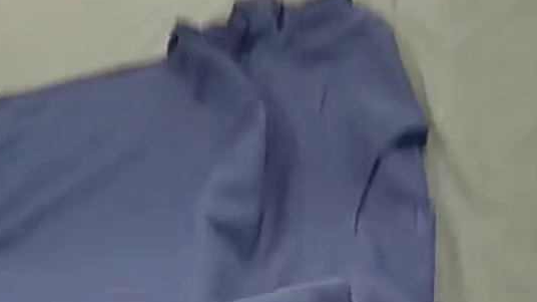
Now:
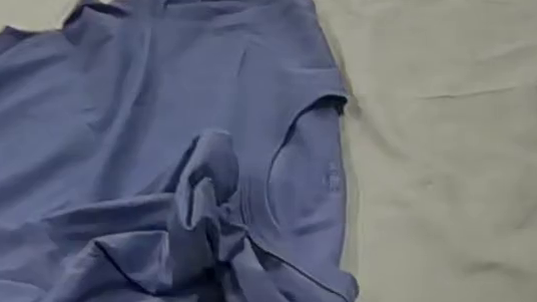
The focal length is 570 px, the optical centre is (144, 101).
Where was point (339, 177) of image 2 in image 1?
[426, 220]
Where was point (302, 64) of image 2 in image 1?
[382, 98]
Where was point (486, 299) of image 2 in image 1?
out of view
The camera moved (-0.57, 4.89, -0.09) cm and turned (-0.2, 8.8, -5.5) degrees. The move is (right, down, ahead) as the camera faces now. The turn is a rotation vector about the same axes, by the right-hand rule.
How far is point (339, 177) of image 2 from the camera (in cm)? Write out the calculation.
In image 1: (426, 220)
Lens distortion: too large to triangulate
Estimated depth ~ 35.5 cm
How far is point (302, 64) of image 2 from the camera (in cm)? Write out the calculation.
In image 1: (382, 98)
Lens distortion: too large to triangulate
Estimated depth ~ 45.6 cm
